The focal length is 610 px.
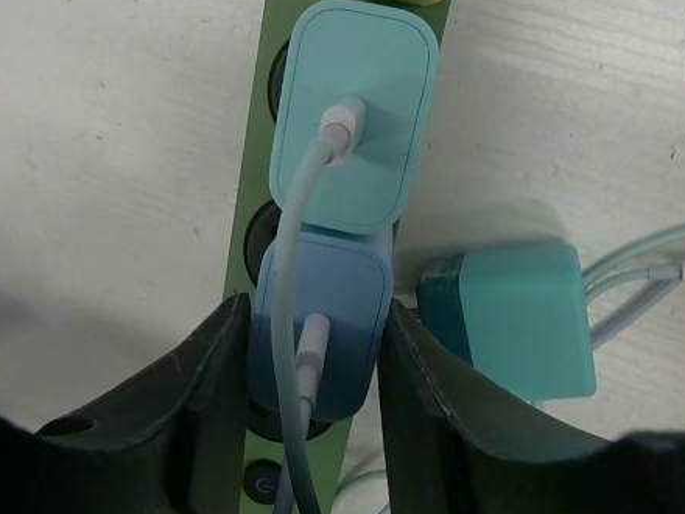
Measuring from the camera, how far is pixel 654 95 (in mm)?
172

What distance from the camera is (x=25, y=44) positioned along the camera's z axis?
196 millimetres

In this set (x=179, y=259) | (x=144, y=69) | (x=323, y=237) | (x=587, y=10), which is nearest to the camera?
(x=323, y=237)

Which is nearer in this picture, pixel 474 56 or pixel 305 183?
pixel 305 183

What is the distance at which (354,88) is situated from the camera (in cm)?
11.7

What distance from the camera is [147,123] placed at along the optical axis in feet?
0.65

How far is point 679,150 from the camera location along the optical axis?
17.6 cm

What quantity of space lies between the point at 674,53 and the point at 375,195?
105mm

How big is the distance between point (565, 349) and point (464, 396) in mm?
84

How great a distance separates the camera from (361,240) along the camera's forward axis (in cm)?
12.8

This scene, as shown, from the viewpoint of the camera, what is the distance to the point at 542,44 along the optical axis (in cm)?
17.2

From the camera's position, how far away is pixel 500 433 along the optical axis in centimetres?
7.0

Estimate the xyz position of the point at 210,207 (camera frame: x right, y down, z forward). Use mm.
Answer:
(-44, -17, 205)

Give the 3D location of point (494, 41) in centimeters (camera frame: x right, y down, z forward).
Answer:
(4.3, -6.1, 17.4)

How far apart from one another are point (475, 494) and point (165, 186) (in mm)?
173

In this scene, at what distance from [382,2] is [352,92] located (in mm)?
26

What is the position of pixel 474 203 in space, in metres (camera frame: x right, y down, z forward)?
(0.040, -0.017, 0.190)

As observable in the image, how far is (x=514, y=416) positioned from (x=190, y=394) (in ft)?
0.15

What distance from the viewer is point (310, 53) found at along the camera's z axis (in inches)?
4.58

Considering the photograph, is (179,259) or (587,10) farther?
(179,259)

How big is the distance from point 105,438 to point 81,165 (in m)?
0.16

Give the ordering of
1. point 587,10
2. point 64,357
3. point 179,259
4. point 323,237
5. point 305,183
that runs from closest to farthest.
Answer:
point 305,183 < point 323,237 < point 587,10 < point 179,259 < point 64,357

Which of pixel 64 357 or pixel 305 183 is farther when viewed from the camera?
pixel 64 357
